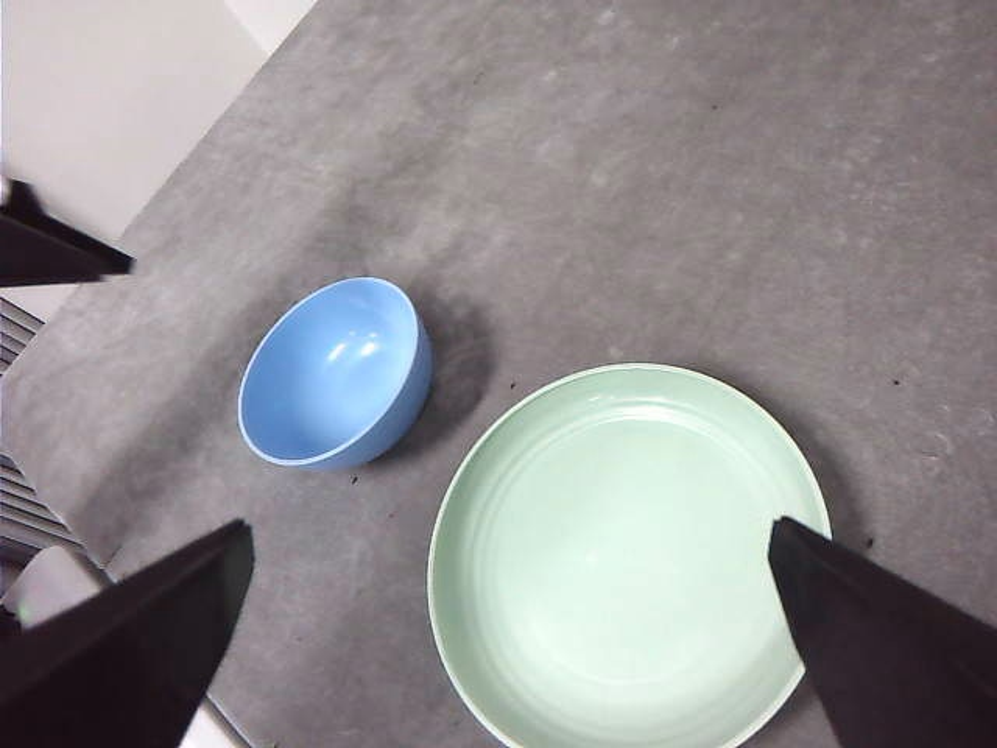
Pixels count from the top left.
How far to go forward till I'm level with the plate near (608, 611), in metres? ~0.174 m
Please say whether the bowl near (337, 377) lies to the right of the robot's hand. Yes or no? no
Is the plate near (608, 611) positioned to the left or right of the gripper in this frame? right
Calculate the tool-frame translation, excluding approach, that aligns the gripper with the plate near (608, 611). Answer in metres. 0.047 m to the right and 0.162 m down
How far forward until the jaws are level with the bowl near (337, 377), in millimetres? ~359 mm
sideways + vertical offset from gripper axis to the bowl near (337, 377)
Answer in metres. 0.124 m to the left and 0.112 m down
